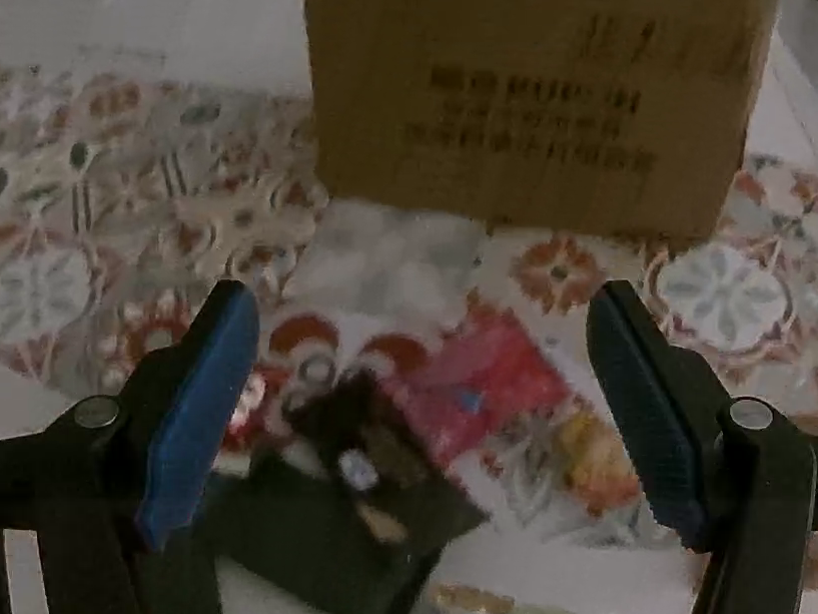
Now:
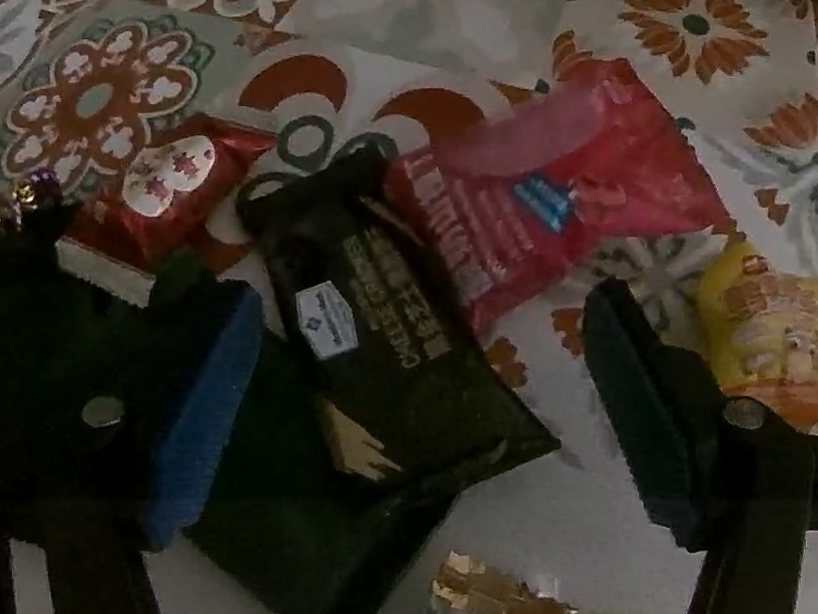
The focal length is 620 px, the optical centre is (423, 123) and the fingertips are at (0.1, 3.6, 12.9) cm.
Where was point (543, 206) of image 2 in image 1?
[467, 401]
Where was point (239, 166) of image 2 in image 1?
[275, 387]
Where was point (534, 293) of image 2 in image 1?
[468, 447]
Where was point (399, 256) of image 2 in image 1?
[392, 433]
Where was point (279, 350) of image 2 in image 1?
[330, 486]
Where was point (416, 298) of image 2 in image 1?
[406, 454]
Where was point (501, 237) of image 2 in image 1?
[447, 420]
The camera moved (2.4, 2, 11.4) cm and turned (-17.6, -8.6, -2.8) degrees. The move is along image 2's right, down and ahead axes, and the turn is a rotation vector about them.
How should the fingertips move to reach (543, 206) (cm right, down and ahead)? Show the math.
Match in image 1: (467, 401)
Lens distortion: too large to triangulate
Estimated depth ~ 13.0 cm
Right of the camera = (x - centre x) * depth / focal length = (543 - 423) * 13.0 / 620 = 2.5 cm
Down from the camera = (y - centre y) * depth / focal length = (206 - 123) * 13.0 / 620 = 1.7 cm
From the fingertips = (right, down, depth) - fingertips = (2.5, 1.7, 13.0) - (0.1, 3.6, 12.9) = (2.4, -1.9, 0.1) cm
Would closing now pinch that exact spot? maybe
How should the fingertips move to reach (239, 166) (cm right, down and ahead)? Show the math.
Match in image 1: (275, 387)
Lens distortion: too large to triangulate
Estimated depth ~ 15.3 cm
Right of the camera ~ -4.7 cm
Down from the camera ~ 1.1 cm
From the fingertips = (right, down, depth) - fingertips = (-4.7, 1.1, 15.3) - (0.1, 3.6, 12.9) = (-4.8, -2.5, 2.4) cm
Would closing now pinch that exact spot? no
